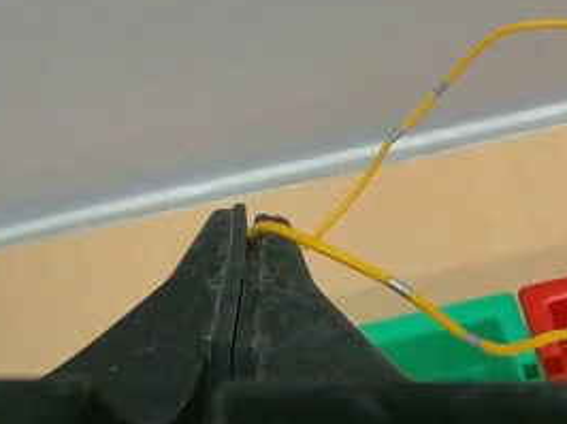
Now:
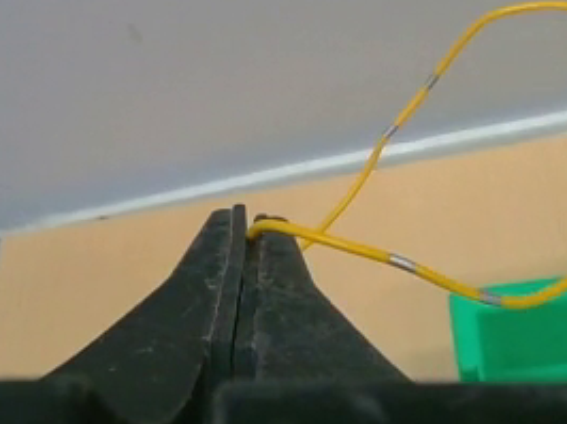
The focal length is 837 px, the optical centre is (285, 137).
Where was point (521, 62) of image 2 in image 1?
[299, 114]
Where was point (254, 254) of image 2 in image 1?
on the gripper
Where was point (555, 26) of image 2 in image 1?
[329, 84]
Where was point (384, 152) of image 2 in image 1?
[174, 194]
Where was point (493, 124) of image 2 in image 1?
[275, 166]
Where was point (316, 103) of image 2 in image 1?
[107, 154]
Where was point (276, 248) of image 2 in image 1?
on the gripper
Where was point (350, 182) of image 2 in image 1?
[142, 225]
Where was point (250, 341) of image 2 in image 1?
on the gripper
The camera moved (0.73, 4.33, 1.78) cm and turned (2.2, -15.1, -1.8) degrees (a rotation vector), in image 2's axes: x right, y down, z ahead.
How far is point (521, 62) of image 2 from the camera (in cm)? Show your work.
Match in image 1: (299, 114)
Lens distortion: small
With the camera's turn undone = (299, 114) rotated by (-2.2, 15.1, 1.8) degrees = (526, 150)
Parallax in y = 150 − 62 = 88 px
Pixels from centre = 150 − 137 = 13 px
Depth = (focal length × move down − pixels from centre × move ahead) ÷ parallax = (837 × 4.33 − 13 × 1.78) ÷ 88 = (3624.21 − 23.14) ÷ 88 = 3601.07 ÷ 88 = 40.9 cm
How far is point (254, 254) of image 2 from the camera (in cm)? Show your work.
Match in image 1: it moves with the camera, so can't triangulate
Estimated depth ≈ 11.9 cm
